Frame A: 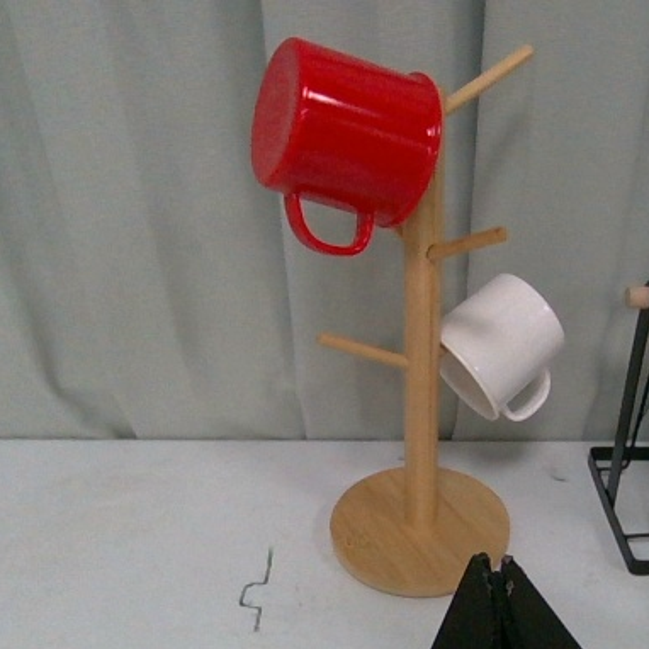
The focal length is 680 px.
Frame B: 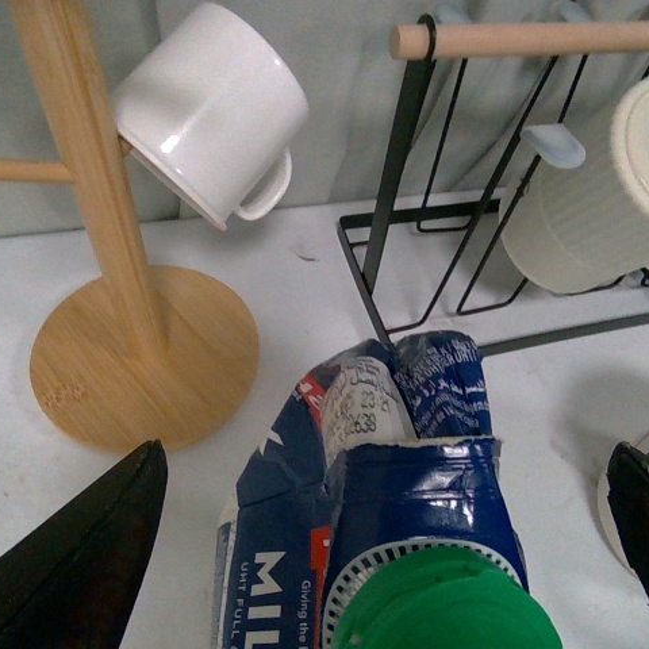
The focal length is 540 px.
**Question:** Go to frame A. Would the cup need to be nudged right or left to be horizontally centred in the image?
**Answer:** left

